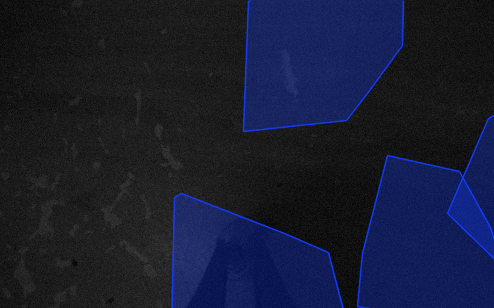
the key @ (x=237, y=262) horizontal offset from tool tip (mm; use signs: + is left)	+1
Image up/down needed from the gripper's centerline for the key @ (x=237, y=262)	down
